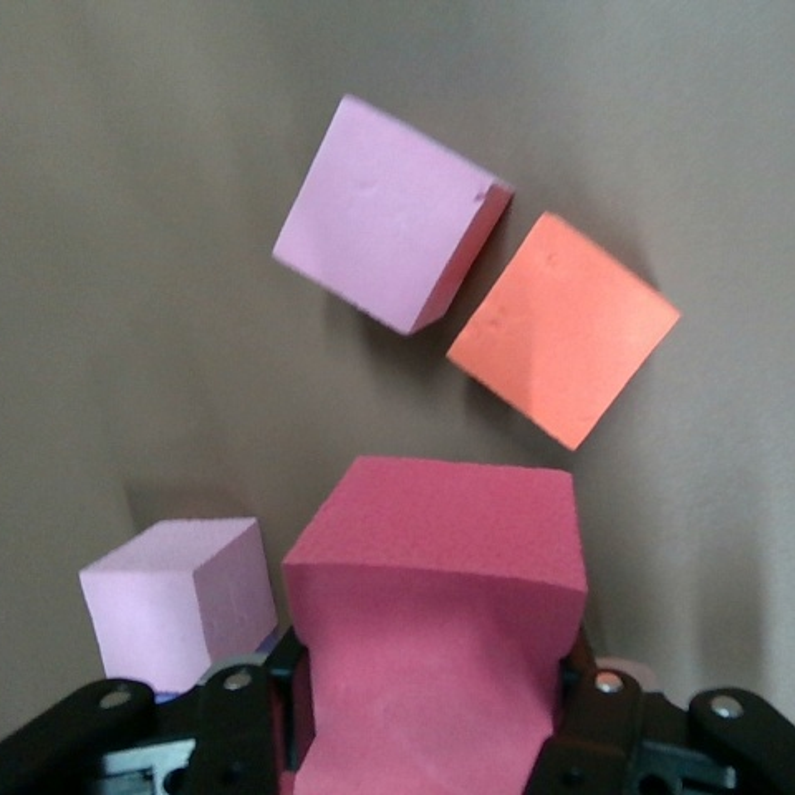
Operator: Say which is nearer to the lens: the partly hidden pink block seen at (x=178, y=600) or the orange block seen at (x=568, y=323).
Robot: the orange block
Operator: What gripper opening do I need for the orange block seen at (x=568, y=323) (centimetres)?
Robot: 5.7 cm
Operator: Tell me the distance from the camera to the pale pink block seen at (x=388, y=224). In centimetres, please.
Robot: 22.7 cm
